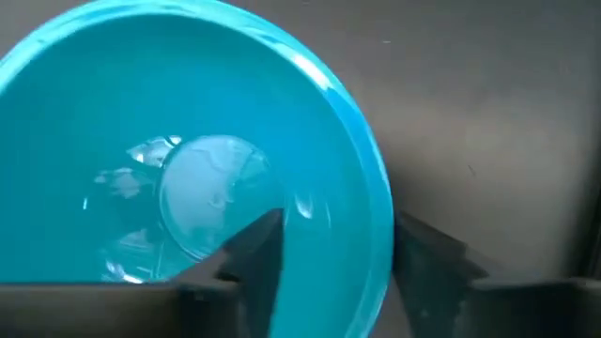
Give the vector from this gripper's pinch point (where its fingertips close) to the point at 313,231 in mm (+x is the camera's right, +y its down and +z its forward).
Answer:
(-6, 4, 5)

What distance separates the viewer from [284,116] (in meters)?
0.109

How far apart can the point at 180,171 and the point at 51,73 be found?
5.2 cm

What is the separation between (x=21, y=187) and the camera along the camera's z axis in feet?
0.342

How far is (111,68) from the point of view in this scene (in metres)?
0.099

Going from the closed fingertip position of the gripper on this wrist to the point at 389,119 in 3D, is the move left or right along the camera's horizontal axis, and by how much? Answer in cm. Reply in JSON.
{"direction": "right", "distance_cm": 3.3}

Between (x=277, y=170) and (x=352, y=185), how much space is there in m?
0.034

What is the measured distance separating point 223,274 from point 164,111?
7.9 centimetres

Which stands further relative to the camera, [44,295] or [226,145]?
[226,145]

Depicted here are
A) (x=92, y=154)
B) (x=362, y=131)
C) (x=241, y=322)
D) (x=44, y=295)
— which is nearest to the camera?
(x=44, y=295)

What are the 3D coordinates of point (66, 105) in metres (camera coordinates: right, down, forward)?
(-0.080, -0.022, 0.102)

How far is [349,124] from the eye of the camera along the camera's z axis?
0.273ft

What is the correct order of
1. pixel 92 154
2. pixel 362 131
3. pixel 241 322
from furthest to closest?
pixel 92 154, pixel 362 131, pixel 241 322

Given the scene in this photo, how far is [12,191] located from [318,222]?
10.6 cm

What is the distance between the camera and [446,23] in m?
0.149

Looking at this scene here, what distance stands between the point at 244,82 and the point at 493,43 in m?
0.124

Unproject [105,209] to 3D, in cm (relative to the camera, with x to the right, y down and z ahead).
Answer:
(-7.9, 1.6, 12.2)

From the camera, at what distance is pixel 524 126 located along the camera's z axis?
0.144m

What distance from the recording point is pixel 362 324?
0.088 m

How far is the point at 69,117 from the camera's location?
10.5 cm

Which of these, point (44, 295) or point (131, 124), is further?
point (131, 124)

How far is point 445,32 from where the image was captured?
149 millimetres

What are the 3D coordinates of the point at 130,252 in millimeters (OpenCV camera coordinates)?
(-71, 34, 126)

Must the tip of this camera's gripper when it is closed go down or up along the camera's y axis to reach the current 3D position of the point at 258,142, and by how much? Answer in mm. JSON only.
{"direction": "up", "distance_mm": 30}

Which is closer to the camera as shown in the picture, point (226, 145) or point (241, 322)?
point (241, 322)

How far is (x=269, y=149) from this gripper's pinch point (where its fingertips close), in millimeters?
37

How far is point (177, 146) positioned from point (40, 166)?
46mm
